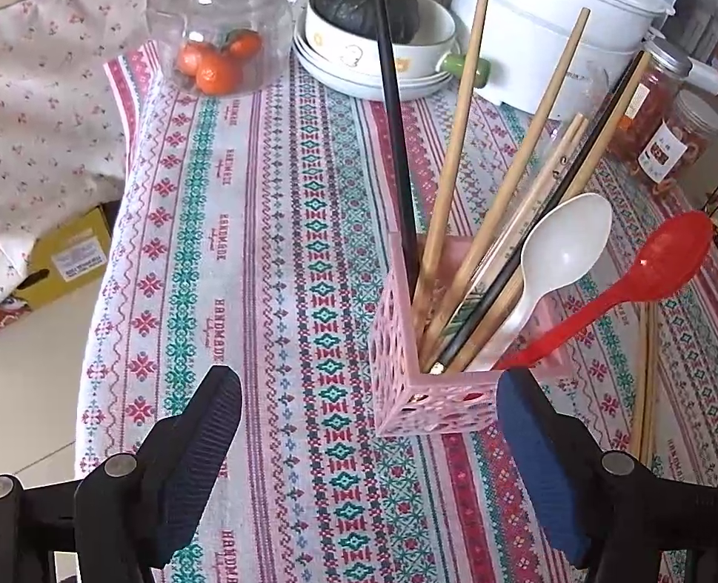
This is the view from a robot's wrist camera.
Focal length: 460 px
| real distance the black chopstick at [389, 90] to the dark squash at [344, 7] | 25.7 centimetres |
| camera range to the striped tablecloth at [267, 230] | 31.9 centimetres |
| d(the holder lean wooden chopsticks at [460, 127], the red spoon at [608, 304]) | 9.9 centimetres |
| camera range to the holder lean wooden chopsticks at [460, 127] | 18.5 centimetres |
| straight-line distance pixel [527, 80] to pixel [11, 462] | 80.2 centimetres |
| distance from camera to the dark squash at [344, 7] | 35.2 centimetres |
